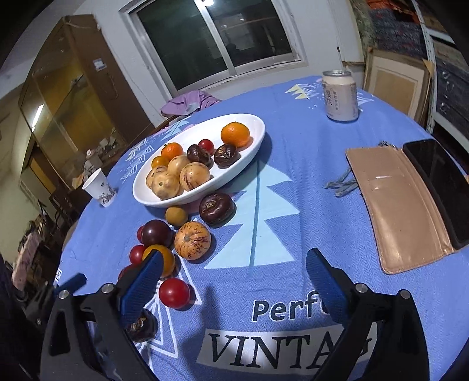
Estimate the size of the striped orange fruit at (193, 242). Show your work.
Real span ≈ 3.7 cm
Edges: (179, 228), (205, 254)
Apparent span = √((205 − 179)² + (254 − 228)²) = 37 px
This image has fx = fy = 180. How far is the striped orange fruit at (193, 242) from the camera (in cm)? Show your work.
Distance = focal length × real span / apparent span = 180 × 3.7 / 37 = 18.0 cm
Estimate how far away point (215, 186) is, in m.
0.218
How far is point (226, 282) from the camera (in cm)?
15.5
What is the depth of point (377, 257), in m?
0.113
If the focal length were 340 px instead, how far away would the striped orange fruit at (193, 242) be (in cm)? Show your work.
Distance = focal length × real span / apparent span = 340 × 3.7 / 37 = 34.0 cm
